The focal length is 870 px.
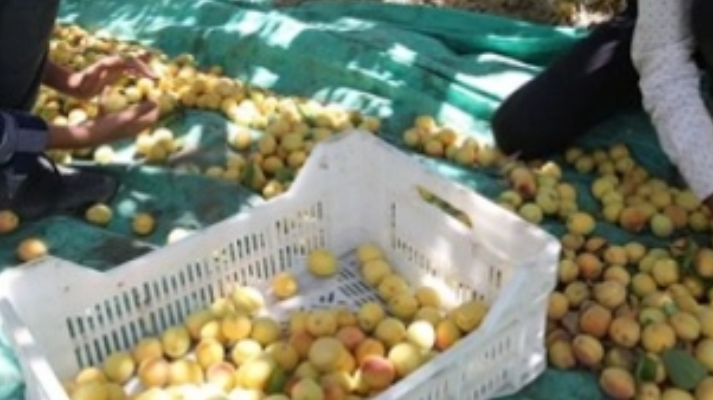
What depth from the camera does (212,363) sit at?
1840mm

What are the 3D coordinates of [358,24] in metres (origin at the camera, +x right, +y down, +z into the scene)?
(0.01, -0.70, 3.43)

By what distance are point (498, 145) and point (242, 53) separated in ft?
3.69

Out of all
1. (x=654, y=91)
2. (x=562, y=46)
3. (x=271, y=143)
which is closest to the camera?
(x=654, y=91)

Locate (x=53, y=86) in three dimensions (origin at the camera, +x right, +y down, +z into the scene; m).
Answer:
(-0.96, -0.36, 2.71)

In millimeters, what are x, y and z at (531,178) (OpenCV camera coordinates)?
(482, -63, 2418)

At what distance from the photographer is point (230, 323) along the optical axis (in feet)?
6.25

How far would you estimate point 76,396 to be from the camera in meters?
1.70

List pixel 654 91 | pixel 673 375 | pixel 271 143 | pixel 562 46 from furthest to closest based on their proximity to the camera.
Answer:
pixel 562 46
pixel 271 143
pixel 654 91
pixel 673 375

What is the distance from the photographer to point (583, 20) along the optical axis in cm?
363

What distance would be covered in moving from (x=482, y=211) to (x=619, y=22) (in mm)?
1097

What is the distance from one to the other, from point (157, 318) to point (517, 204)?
1.00 meters

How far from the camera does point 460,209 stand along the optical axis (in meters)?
1.93

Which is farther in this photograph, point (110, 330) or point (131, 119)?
point (131, 119)

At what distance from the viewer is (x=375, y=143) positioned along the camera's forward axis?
7.00 ft

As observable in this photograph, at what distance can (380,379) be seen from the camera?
173cm

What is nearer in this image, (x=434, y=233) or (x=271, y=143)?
(x=434, y=233)

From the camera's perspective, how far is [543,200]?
2350mm

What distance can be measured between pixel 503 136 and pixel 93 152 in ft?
4.17

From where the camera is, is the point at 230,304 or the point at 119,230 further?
the point at 119,230

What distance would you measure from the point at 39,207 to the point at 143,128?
0.39 m

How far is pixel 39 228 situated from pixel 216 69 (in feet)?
3.64

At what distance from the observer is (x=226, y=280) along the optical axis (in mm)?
2053
